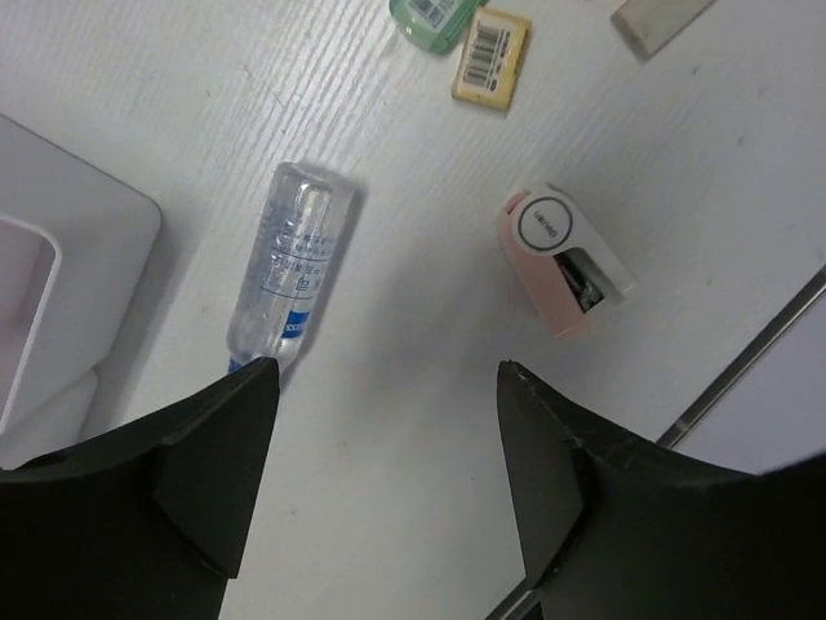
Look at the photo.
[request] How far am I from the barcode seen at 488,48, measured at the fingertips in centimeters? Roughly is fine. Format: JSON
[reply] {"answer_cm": 13}
